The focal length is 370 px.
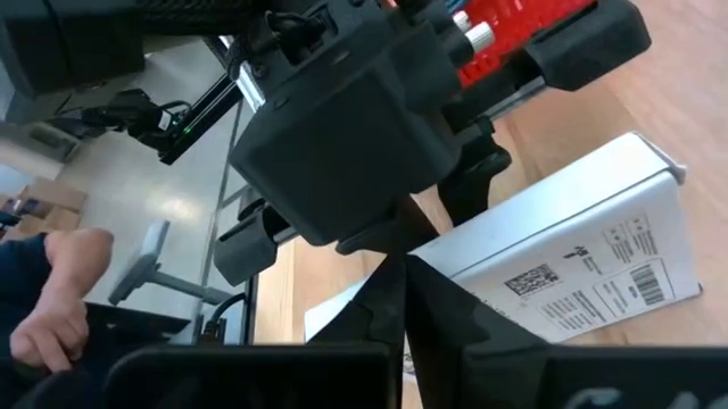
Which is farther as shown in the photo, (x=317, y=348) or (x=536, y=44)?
(x=536, y=44)

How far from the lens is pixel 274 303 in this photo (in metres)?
0.255

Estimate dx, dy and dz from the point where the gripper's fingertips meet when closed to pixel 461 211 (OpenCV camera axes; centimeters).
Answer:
(3.1, -1.6, 5.0)

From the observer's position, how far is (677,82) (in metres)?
0.154

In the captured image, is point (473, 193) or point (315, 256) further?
point (315, 256)

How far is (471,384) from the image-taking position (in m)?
0.054

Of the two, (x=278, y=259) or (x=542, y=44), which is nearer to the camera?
(x=542, y=44)

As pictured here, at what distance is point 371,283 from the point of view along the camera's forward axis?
84 millimetres

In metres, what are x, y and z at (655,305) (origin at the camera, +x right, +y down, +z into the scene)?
(0.101, 0.034, 0.127)

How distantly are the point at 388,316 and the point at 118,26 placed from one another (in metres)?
0.098

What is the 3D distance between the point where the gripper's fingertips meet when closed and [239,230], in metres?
0.077

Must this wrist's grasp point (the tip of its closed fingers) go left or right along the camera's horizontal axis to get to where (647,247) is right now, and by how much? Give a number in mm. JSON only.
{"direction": "right", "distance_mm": 69}

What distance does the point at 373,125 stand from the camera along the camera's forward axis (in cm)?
8.5

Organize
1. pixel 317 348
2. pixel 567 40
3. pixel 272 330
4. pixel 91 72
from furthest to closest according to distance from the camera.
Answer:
pixel 272 330, pixel 567 40, pixel 91 72, pixel 317 348

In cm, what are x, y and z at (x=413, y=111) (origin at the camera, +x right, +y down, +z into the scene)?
(1.1, -2.2, 8.5)

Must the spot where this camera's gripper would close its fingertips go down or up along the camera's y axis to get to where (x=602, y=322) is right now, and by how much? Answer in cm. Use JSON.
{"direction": "down", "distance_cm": 2.4}

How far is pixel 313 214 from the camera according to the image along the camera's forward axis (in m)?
0.098

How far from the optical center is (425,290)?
8.0cm

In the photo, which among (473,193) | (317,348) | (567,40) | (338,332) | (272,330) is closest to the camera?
(317,348)

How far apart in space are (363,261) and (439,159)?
0.455ft

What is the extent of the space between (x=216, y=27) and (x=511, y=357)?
0.410 feet

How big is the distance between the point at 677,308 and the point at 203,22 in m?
0.184

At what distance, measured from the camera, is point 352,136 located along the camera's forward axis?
8.6cm

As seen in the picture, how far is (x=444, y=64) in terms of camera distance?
8.1 cm

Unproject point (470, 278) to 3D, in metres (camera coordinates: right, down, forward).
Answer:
(0.031, 0.021, 0.107)

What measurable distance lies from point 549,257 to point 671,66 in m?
0.124

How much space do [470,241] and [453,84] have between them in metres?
0.050
